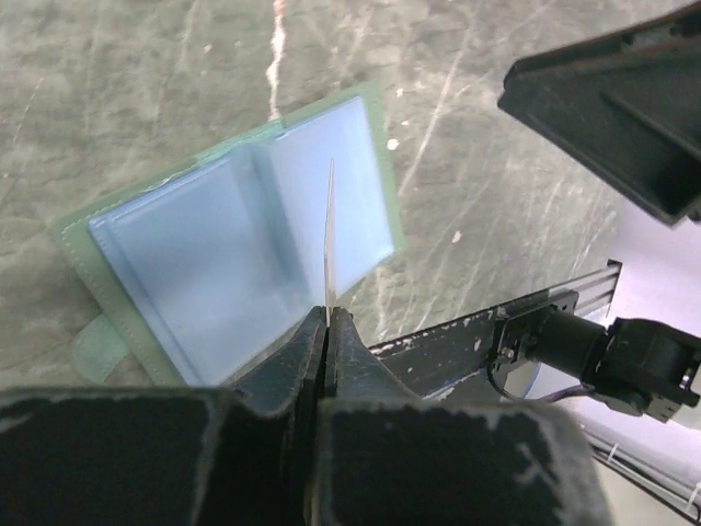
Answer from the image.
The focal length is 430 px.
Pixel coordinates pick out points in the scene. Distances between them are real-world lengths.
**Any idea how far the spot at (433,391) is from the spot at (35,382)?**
~29.0 centimeters.

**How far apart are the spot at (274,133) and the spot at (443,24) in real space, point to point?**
~13.4 centimeters.

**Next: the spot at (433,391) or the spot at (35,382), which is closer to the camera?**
The spot at (35,382).

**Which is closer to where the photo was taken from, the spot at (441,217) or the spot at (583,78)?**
The spot at (583,78).

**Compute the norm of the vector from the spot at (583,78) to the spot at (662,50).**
~2.3 centimeters.

